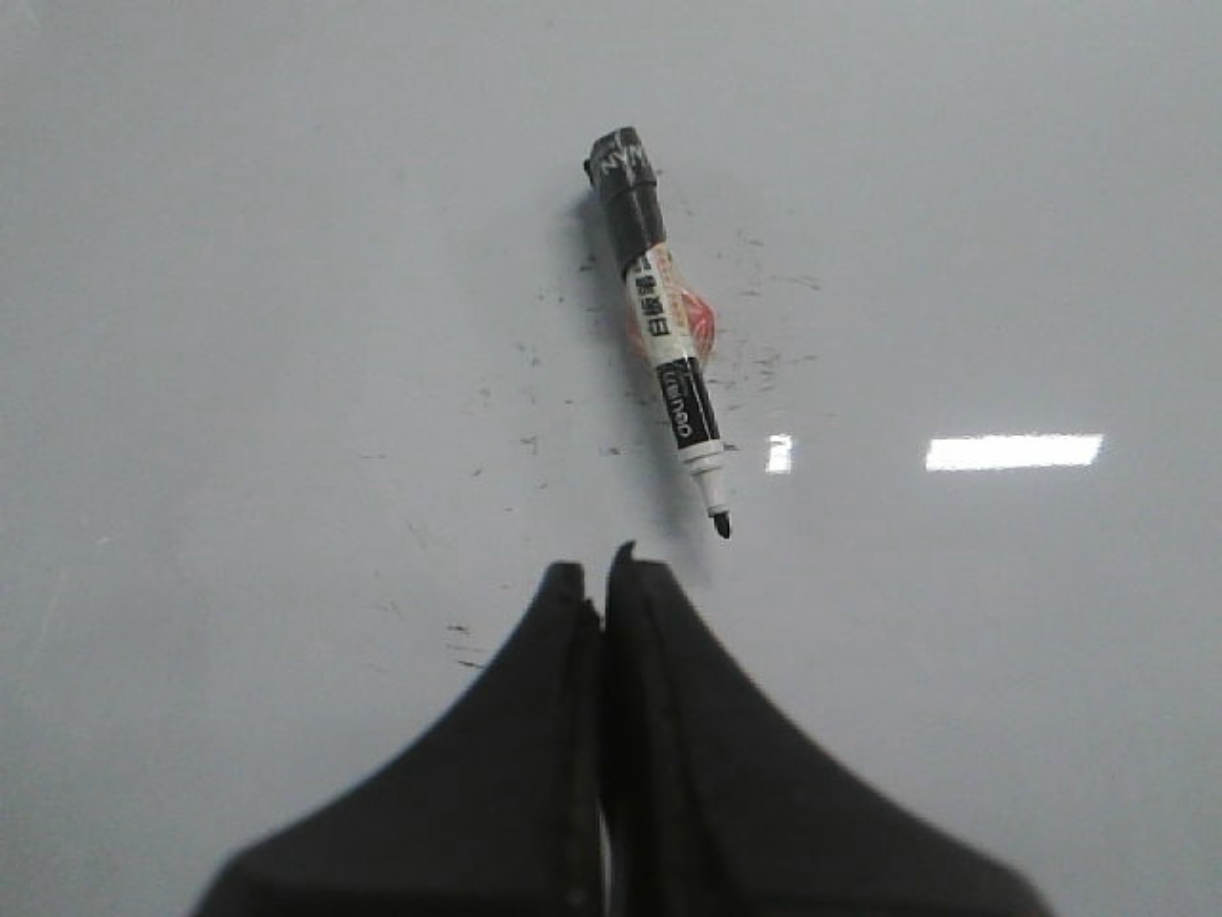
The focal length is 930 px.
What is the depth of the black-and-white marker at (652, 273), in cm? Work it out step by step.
True size ≈ 12.1 cm
Endpoints: (607, 135), (725, 492)
Size in pixels = √((725 − 607)² + (492 − 135)²) = 376 px
Depth = focal length × true size / size in pixels = 930 × 12.1 / 376 = 29.9 cm
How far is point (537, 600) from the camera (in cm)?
10.8
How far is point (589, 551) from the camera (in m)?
0.326
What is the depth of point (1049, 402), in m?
0.316
